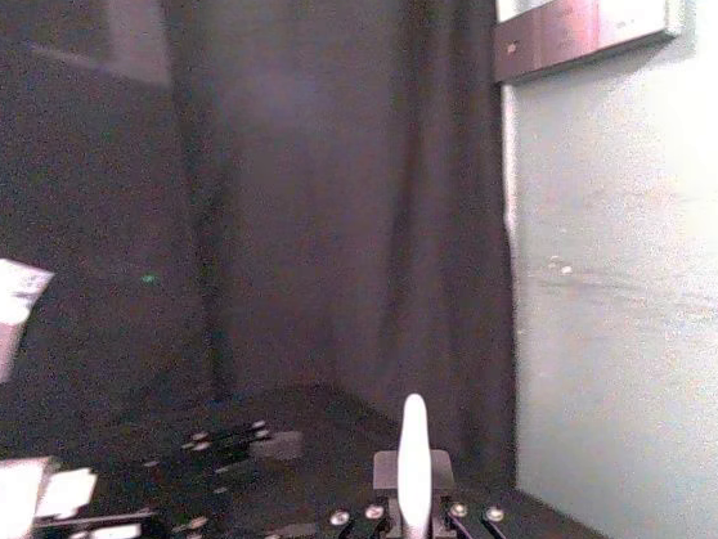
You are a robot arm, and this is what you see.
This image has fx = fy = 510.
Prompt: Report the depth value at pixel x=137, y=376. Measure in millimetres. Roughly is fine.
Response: 695

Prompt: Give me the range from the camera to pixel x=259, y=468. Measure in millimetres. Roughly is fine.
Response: 559

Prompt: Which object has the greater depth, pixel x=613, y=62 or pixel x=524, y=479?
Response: pixel x=524, y=479

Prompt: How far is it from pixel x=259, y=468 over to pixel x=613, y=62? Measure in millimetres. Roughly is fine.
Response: 670

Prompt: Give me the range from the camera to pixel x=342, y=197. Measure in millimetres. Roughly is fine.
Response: 775

